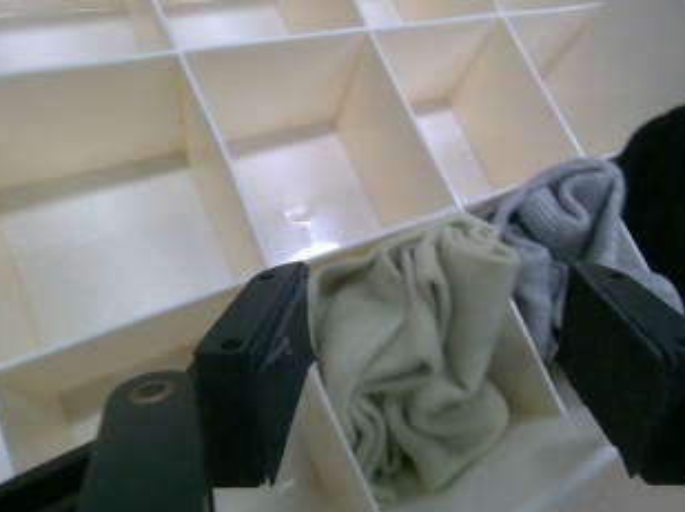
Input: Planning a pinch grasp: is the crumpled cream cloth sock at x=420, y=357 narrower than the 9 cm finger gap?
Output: Yes
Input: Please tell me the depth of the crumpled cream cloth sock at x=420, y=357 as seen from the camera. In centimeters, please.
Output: About 11.2 cm from the camera.
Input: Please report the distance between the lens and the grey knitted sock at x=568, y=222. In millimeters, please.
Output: The camera is 135 mm from the grey knitted sock at x=568, y=222.
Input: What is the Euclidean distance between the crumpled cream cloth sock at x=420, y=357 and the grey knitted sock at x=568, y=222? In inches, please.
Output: About 2.3 in.
